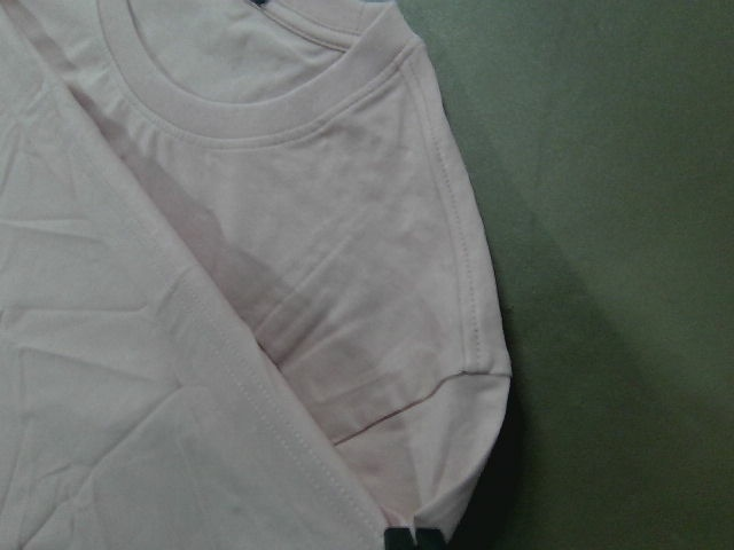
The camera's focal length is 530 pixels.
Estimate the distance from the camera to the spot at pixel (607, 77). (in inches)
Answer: Around 7.7 inches.
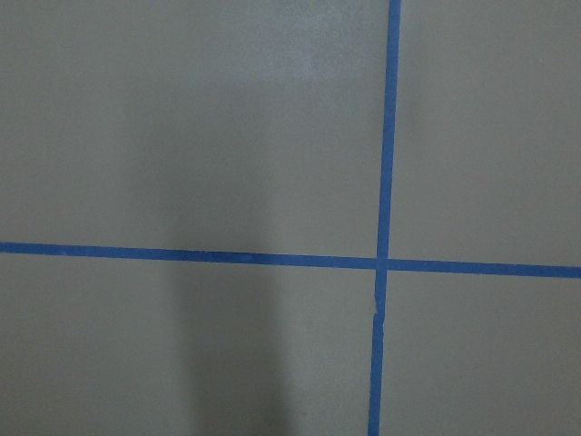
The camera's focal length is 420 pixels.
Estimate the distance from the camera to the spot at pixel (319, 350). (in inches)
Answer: Around 14.8 inches.
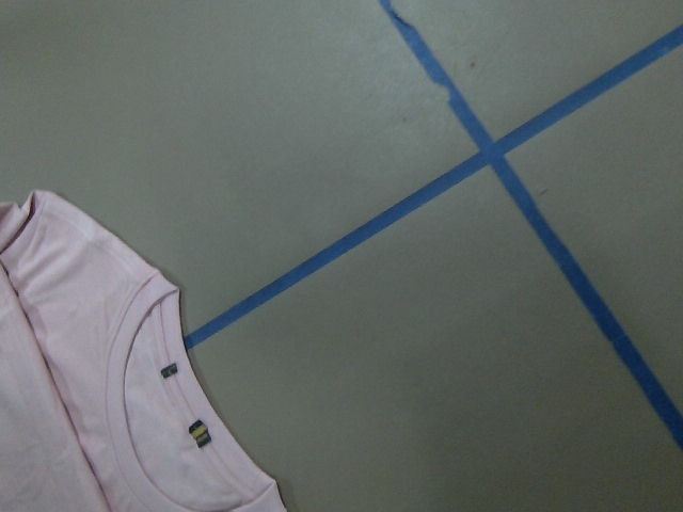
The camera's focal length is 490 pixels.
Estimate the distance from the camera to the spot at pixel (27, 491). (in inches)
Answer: Around 15.1 inches.
